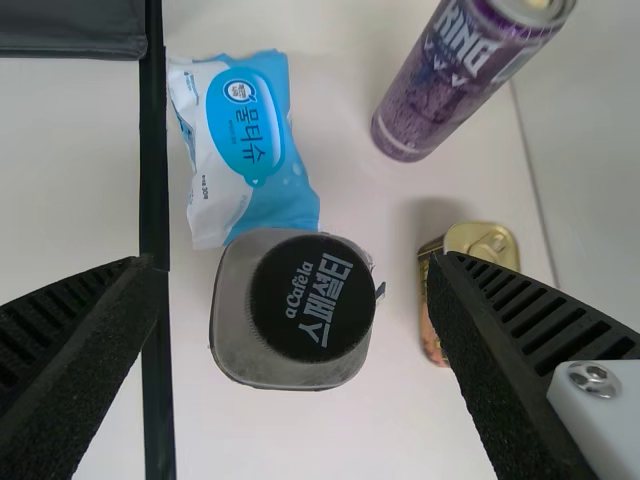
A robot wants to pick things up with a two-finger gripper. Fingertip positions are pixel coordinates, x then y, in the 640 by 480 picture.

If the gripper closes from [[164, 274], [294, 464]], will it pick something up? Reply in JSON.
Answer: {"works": false, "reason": "slips"}

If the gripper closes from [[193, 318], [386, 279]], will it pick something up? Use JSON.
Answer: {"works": true}

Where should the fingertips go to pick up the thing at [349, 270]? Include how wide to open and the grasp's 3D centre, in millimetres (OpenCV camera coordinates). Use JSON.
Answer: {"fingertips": [[227, 230], [360, 403]], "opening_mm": 79, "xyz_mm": [-10, 28, 142]}

